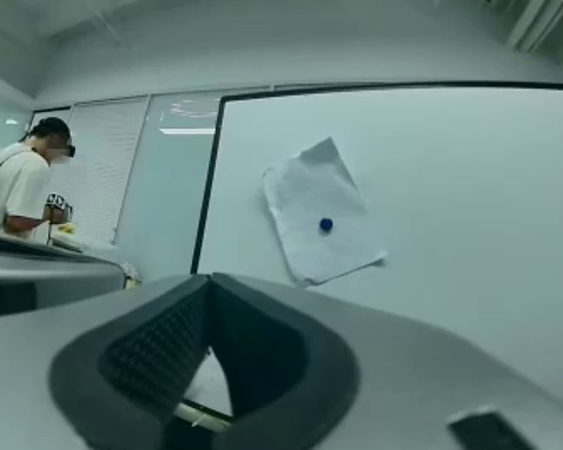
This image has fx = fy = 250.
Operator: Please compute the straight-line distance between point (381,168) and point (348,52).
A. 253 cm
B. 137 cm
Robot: B
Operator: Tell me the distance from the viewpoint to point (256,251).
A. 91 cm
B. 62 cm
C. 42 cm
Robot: B
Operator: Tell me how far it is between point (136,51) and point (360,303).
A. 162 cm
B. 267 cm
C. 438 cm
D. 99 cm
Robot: B
